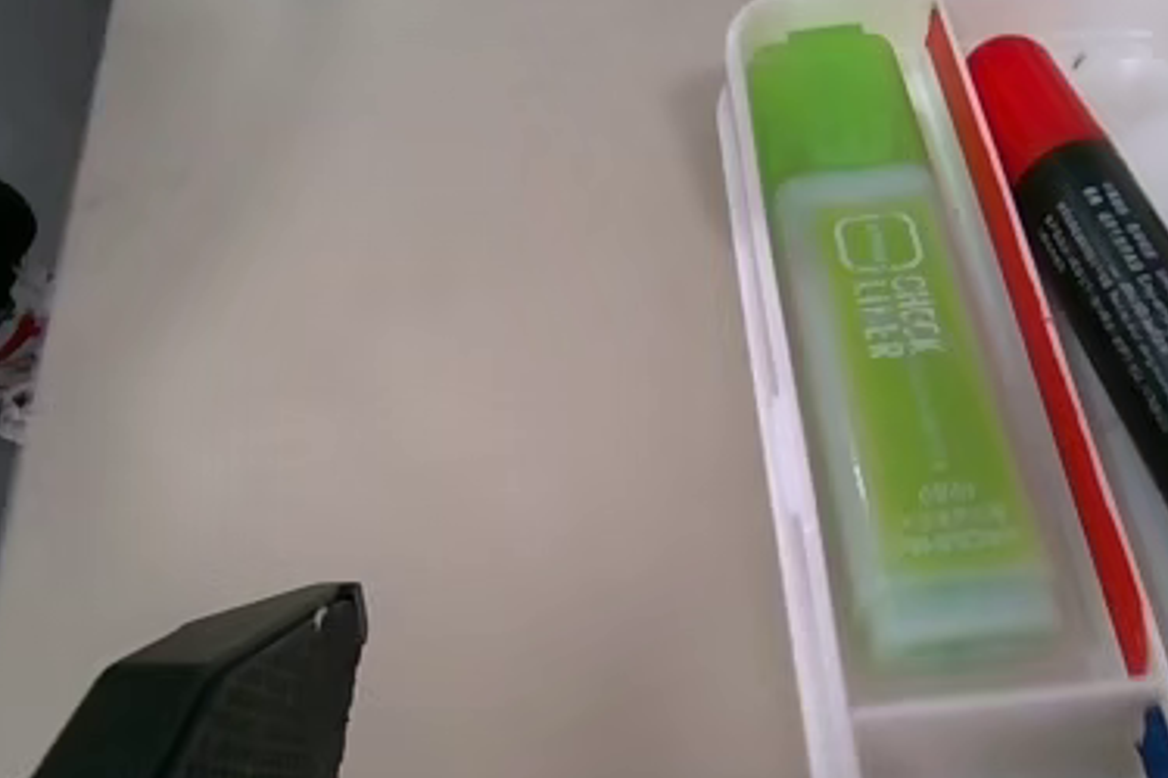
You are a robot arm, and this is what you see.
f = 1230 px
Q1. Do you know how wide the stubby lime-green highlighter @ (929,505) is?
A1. 26 millimetres

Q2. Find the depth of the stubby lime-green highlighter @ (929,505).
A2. 167 millimetres

